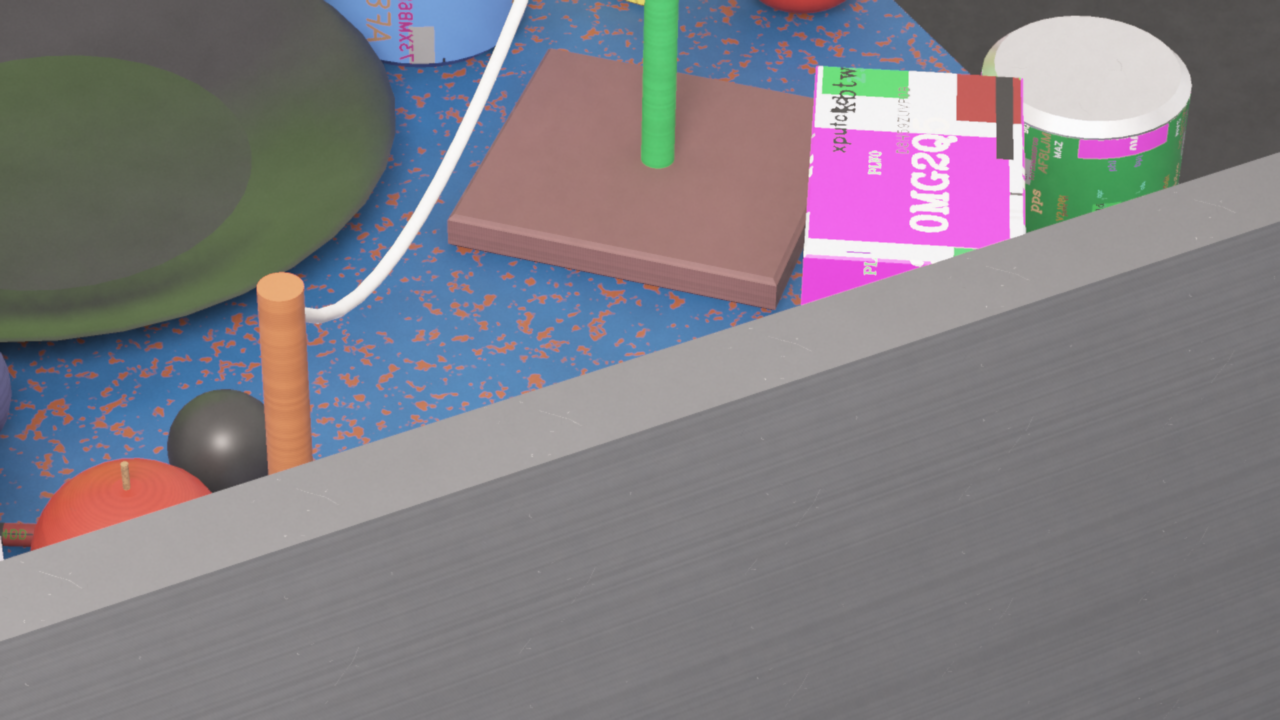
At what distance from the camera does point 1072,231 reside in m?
0.739

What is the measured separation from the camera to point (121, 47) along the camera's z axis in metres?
1.463

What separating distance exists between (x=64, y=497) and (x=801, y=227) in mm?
327

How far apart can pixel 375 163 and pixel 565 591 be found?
68.5 cm

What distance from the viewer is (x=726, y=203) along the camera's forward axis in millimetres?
1372

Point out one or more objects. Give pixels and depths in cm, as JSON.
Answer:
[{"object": "ball", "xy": [220, 439], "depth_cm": 122.9}]

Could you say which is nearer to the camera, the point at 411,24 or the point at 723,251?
the point at 723,251

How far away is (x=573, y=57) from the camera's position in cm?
144.6

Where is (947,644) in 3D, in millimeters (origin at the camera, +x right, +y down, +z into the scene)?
(66, 61, 772)

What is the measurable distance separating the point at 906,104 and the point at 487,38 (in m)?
0.343

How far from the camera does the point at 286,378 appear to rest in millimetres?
1000

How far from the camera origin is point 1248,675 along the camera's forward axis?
833 mm

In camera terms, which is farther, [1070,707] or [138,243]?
[138,243]

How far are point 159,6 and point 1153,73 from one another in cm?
42.8

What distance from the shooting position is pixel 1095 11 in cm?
267.5

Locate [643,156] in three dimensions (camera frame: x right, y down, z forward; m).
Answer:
(0.001, -0.078, 1.389)

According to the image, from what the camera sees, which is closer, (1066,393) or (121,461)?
(1066,393)

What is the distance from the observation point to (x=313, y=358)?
1319 millimetres
